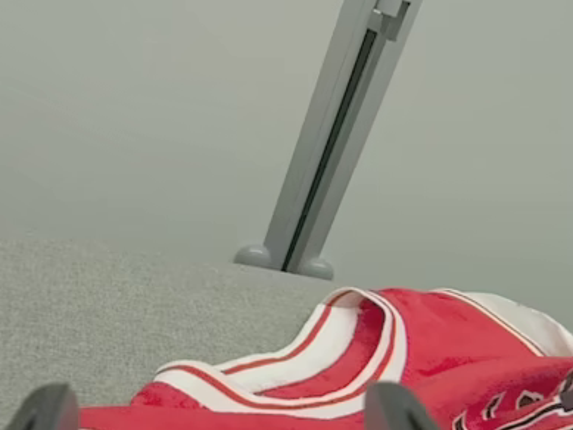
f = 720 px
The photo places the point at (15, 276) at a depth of 339 mm.
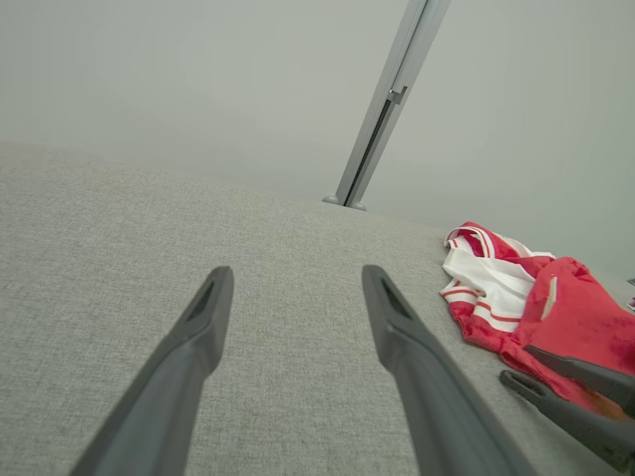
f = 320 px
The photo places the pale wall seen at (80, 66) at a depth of 582 mm.
